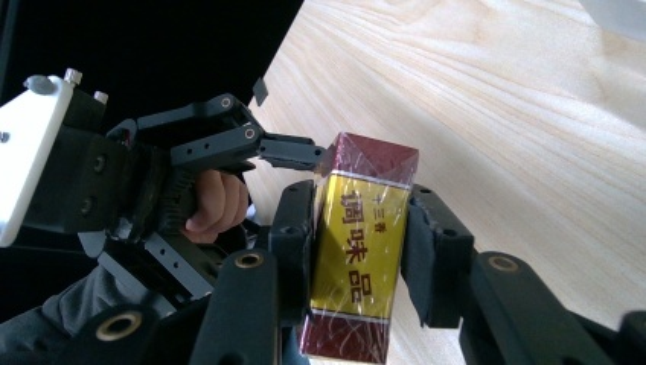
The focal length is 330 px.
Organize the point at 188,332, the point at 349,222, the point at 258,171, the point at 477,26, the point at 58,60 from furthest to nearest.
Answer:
1. the point at 58,60
2. the point at 258,171
3. the point at 477,26
4. the point at 349,222
5. the point at 188,332

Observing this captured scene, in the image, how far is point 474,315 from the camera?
67 millimetres

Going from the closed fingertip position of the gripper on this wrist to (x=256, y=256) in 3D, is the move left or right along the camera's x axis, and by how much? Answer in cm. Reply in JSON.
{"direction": "left", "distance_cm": 2.3}

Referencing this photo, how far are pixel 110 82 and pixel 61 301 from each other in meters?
0.713

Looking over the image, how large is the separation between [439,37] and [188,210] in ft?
0.654

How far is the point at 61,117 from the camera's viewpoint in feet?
0.405

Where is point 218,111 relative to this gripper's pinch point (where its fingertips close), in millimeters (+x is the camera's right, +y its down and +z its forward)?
(-62, -43, 56)

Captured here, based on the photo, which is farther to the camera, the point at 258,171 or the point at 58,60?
the point at 58,60

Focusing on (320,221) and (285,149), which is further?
(285,149)

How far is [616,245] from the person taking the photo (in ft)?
0.422

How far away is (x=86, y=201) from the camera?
0.479 feet

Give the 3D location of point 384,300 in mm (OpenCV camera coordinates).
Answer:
(16, 30, 85)

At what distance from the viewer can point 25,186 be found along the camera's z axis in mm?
123

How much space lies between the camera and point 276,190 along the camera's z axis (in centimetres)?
34.3

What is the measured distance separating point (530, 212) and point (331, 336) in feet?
0.403

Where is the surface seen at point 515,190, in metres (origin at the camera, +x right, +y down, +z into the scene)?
(0.095, 0.004, 0.162)

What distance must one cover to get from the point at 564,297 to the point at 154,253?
0.187 meters

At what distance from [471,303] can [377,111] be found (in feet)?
0.665

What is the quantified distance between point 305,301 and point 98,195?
0.126 meters

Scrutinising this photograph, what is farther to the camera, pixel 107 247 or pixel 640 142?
pixel 107 247

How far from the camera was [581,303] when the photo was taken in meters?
0.133

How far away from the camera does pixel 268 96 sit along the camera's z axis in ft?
1.349

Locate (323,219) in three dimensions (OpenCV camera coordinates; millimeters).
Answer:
(0, 10, 88)

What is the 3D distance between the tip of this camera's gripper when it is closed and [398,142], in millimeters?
130

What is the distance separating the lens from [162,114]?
0.572ft

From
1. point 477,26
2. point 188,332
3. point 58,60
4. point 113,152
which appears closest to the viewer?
point 188,332

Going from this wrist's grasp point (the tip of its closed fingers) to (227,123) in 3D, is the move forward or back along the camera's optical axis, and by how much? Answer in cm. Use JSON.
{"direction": "forward", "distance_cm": 6.2}
